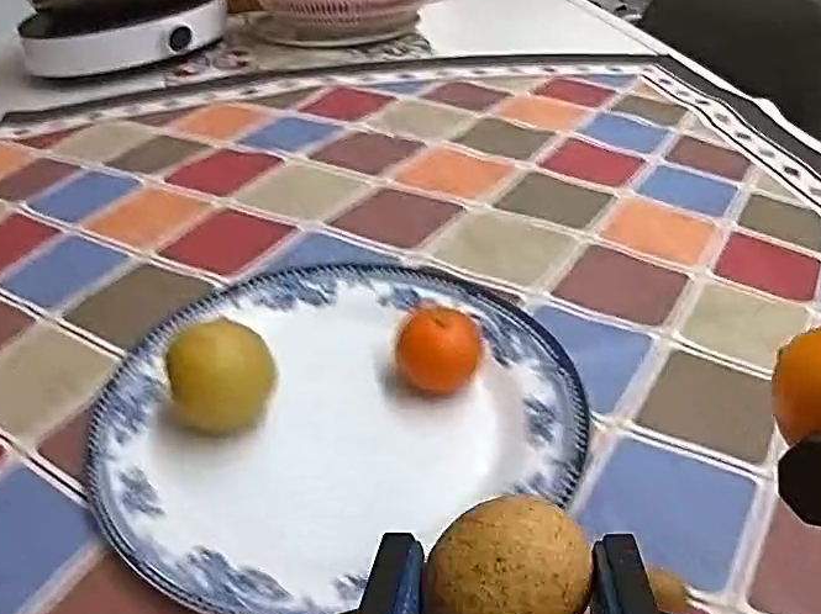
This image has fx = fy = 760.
**Should the photographer's focus distance for the tan speckled round fruit at pixel column 508, row 576 be set nearer or farther compared with that for the small tangerine at pixel column 437, row 349?**
nearer

**Which vertical rule-of-thirds line is the steel pot at pixel column 120, row 1 farther from: left or right?**
right

**Measuring horizontal pixel position from the image's left edge, is the small tangerine at pixel column 437, row 349 nearer to that edge than the yellow fruit at pixel column 220, row 376?**
no

**Is the sign of range_to(the small tangerine at pixel column 437, row 349) minus range_to(the tan speckled round fruit at pixel column 508, row 576) positive or negative?**
positive

**Someone named the side of the yellow fruit at pixel column 220, row 376 that the small tangerine at pixel column 437, row 349 is on and got it wrong. Which side did they name, left or right?**
left

